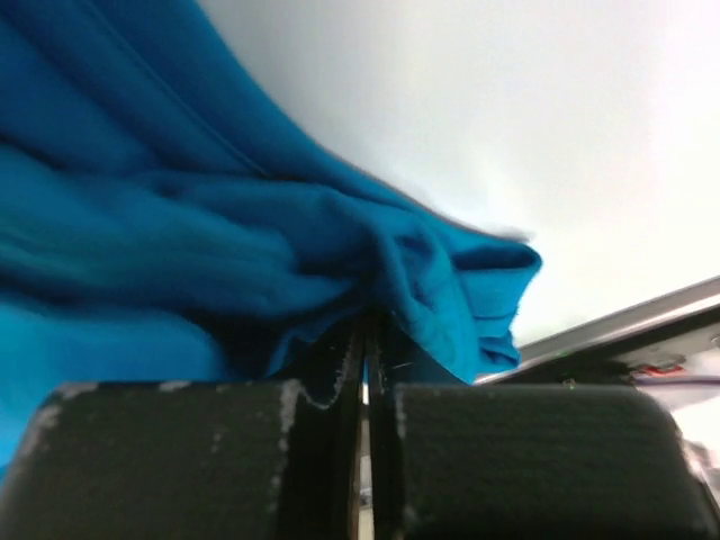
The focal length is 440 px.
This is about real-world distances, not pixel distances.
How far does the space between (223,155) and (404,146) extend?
0.157 ft

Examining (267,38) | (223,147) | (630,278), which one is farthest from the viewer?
(630,278)

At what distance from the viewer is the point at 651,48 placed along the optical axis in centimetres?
10.3

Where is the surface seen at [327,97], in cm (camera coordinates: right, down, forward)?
(-0.9, -4.0, 10.1)

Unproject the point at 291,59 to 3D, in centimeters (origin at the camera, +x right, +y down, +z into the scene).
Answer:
(-1.6, -4.5, 9.3)

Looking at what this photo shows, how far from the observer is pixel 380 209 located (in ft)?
0.44

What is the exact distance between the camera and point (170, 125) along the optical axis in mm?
111

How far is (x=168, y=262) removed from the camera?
0.424 ft

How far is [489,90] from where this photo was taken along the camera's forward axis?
0.11m

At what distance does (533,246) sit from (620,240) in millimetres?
36

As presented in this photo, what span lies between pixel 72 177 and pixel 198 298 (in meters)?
0.05

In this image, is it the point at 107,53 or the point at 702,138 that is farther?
the point at 702,138

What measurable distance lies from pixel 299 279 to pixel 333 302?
0.044 ft

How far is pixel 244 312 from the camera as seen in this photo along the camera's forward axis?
0.14 metres

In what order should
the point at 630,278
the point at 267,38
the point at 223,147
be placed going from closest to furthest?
the point at 267,38 → the point at 223,147 → the point at 630,278

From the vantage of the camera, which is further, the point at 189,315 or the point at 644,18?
the point at 189,315

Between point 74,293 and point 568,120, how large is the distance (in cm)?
14.9

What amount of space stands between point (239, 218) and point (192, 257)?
0.059 ft

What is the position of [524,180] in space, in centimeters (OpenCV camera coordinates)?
(4.8, -2.7, 13.2)

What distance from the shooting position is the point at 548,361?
0.24 metres

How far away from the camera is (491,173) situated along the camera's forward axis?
5.04 inches

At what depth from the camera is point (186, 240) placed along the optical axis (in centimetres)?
12.5

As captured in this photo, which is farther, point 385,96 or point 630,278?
point 630,278
